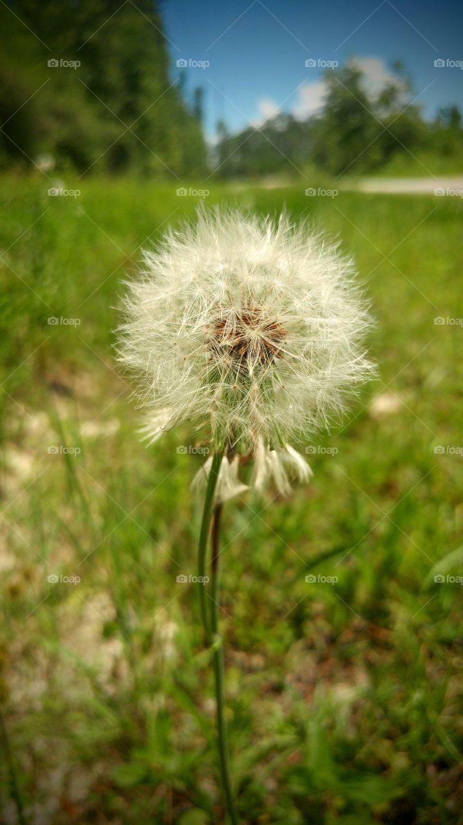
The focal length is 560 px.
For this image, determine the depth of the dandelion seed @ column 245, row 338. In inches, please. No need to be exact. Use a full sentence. The image puts the dandelion seed @ column 245, row 338 at a depth of 4 inches.
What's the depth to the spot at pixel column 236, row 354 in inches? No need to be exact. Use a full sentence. Along the camera's viewing axis, the spot at pixel column 236, row 354 is 4 inches out.
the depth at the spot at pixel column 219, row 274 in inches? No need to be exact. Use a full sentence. From where the picture was taken, the spot at pixel column 219, row 274 is about 4 inches away.
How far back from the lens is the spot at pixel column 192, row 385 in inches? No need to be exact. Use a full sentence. Judging by eye, the spot at pixel column 192, row 385 is 4 inches from the camera.
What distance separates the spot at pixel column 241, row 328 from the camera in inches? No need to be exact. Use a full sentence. The depth of the spot at pixel column 241, row 328 is 4 inches.
